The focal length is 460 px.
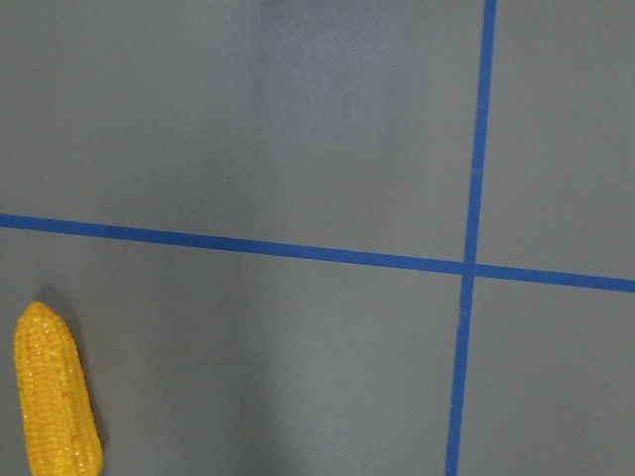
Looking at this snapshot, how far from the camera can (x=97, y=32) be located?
13.85 inches

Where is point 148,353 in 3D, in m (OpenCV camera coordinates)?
(-0.130, 0.090, 0.351)

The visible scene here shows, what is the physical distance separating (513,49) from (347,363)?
282 millimetres

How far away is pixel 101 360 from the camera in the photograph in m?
0.349

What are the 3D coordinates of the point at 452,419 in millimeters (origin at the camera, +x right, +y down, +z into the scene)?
(106, 145, 360)

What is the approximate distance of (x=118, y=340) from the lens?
13.78 inches

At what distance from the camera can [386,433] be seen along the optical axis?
35.7 cm

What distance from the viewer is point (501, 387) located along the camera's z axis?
362 millimetres

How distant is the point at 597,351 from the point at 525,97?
211 millimetres

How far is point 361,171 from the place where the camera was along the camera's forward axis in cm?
35.8

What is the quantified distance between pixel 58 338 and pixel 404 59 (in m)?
0.329

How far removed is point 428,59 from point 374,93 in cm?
5.1

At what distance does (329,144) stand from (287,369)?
0.585 ft

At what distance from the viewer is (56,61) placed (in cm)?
35.0

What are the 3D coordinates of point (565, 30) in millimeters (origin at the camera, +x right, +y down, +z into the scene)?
(198, -166, 366)

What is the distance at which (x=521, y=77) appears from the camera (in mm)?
364

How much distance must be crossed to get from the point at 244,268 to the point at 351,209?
9.5 centimetres

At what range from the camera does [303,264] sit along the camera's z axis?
1.169 ft
